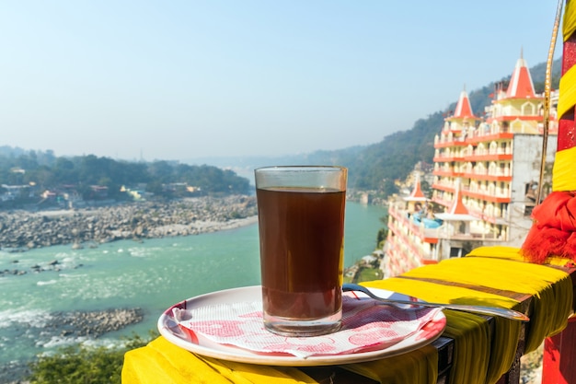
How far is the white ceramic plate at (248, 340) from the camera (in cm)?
31.7
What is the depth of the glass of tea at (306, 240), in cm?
40.2
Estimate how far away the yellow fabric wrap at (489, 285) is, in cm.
65.2
